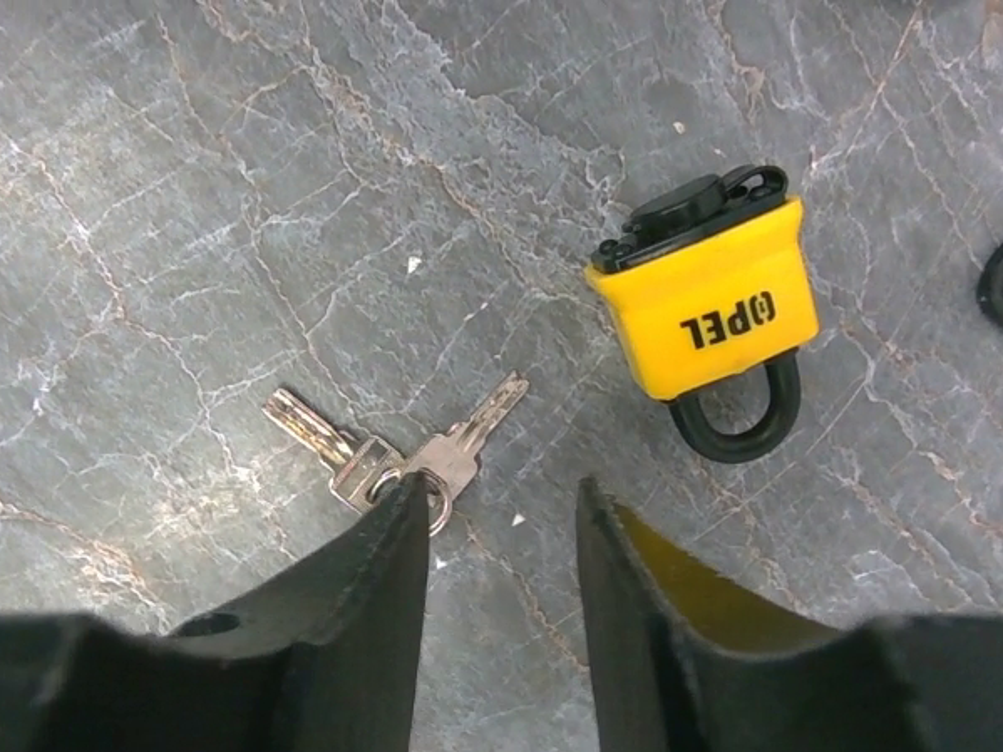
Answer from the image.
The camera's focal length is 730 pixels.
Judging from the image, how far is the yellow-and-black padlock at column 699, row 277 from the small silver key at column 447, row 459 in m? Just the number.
0.077

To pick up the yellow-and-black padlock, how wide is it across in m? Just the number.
0.045

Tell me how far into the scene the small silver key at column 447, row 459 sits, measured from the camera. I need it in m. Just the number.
0.188

